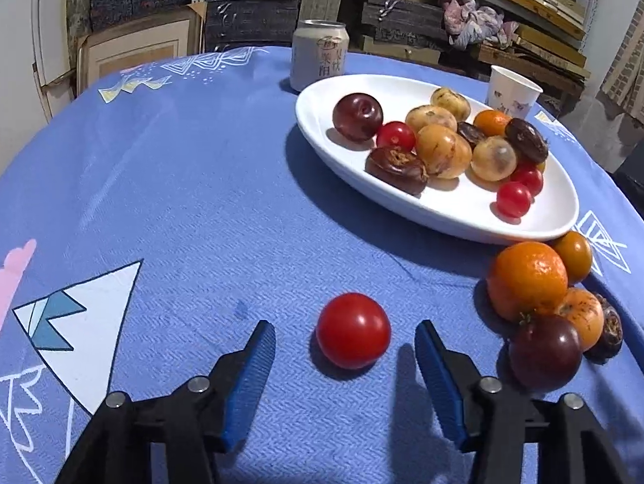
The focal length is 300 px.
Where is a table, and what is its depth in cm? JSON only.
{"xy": [179, 186], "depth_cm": 18.2}
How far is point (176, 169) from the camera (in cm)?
19.4
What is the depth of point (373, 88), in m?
0.28
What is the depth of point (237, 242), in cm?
15.8
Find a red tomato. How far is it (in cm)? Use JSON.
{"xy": [353, 330], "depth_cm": 10.6}
